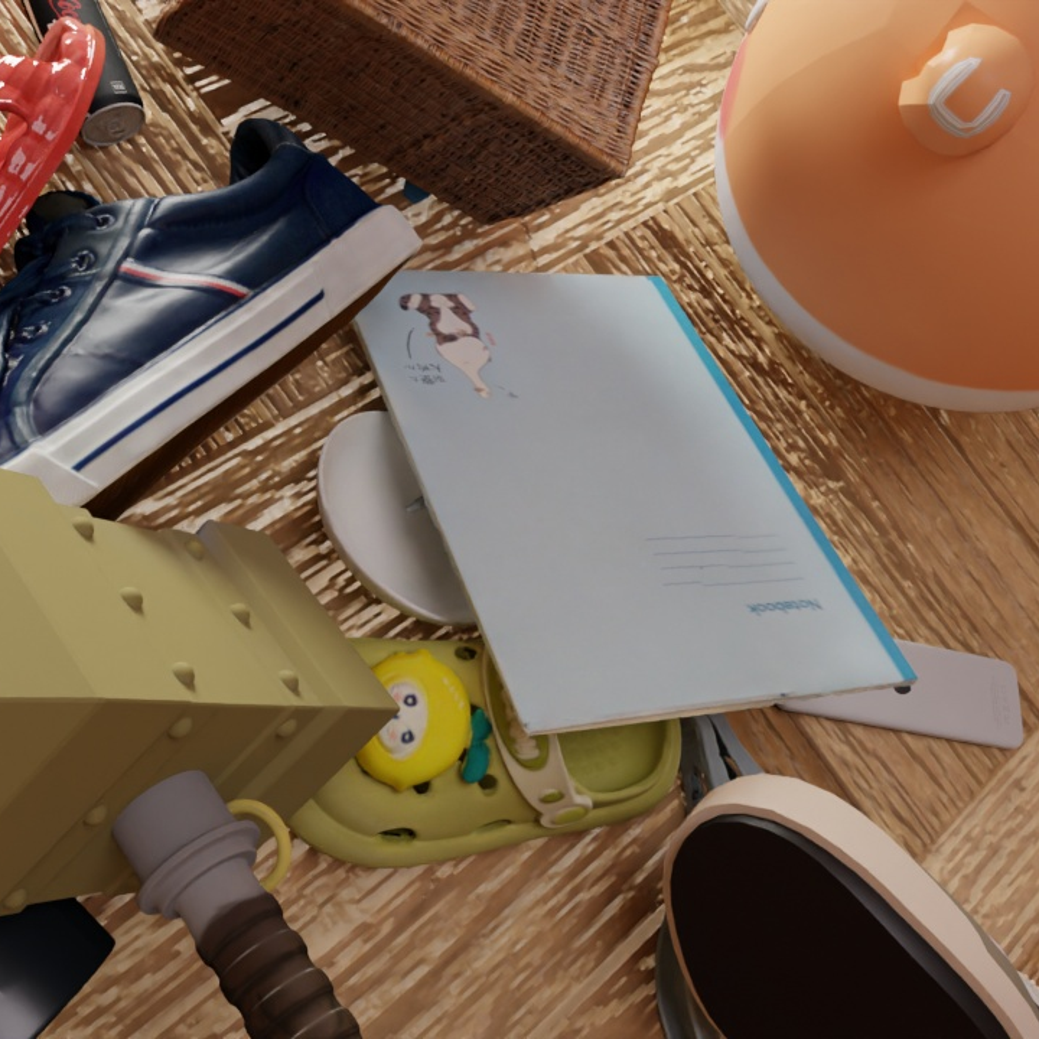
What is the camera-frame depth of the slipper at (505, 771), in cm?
52.0
